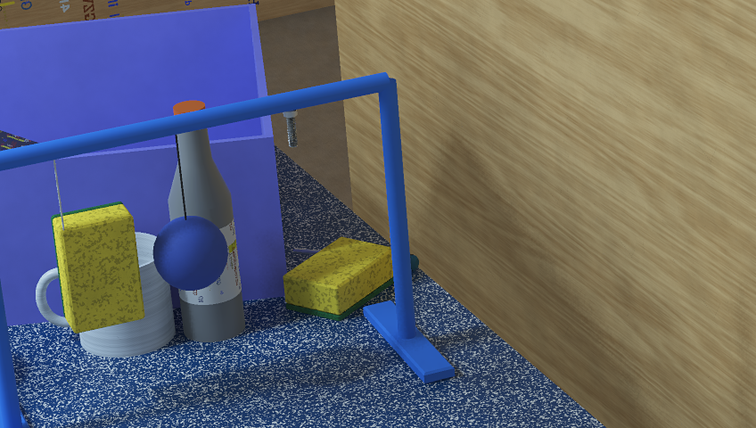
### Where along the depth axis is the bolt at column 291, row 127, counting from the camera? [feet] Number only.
7.4

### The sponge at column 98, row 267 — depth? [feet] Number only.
7.3

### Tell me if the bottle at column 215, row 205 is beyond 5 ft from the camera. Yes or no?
Yes

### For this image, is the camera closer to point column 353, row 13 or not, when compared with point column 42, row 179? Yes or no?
No

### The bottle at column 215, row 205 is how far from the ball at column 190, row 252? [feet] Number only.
0.5

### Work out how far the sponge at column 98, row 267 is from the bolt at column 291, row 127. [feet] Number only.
0.7

